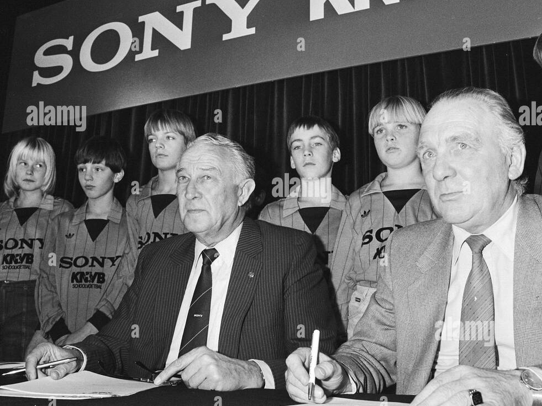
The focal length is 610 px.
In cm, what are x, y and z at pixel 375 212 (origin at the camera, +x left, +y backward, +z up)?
(-56, -323, -5)

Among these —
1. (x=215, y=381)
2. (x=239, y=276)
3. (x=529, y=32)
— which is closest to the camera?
(x=215, y=381)

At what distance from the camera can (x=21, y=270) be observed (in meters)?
4.19

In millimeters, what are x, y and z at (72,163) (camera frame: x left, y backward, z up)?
(1574, -4939, 312)

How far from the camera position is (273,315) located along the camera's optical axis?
86.2 inches

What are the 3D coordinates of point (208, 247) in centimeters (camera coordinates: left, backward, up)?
(25, -247, -18)

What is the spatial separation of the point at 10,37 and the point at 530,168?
173 inches

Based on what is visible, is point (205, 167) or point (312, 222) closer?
point (205, 167)

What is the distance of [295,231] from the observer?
7.83 feet

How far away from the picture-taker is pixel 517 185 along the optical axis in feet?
6.08

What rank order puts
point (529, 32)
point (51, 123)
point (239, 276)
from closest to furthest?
point (239, 276) < point (529, 32) < point (51, 123)

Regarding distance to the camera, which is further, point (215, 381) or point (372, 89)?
point (372, 89)

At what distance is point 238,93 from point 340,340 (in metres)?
1.93

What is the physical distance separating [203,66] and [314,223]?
5.21 ft

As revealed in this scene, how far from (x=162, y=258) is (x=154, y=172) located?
7.14 feet

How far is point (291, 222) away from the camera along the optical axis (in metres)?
3.51

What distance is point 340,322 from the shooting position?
3194 mm

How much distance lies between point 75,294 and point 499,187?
313 cm

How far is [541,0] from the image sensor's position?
10.7 ft

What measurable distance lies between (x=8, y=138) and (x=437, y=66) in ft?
11.8

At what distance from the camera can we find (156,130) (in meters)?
4.19

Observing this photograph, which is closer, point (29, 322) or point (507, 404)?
point (507, 404)

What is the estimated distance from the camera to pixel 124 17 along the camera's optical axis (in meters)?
4.82
